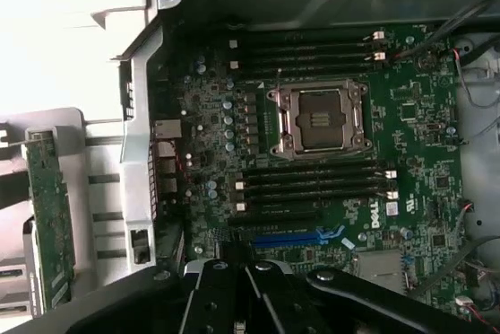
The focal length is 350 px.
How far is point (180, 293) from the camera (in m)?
0.10
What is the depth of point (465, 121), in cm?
36.2
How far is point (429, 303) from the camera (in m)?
0.35
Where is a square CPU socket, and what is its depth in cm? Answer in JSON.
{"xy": [319, 113], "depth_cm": 35.3}
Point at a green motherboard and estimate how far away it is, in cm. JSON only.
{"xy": [369, 207], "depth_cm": 35.5}
